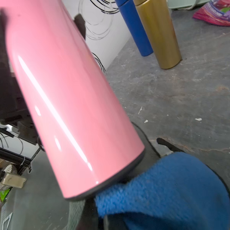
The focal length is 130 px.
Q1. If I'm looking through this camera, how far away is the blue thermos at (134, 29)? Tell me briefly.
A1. Measured from the camera, the blue thermos at (134, 29) is 45.5 centimetres away.

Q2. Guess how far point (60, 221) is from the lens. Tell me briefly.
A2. The camera is separated from point (60, 221) by 34.7 centimetres.

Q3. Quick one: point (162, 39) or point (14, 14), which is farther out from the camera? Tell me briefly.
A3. Looking at point (14, 14) and point (162, 39), the one further back is point (162, 39).

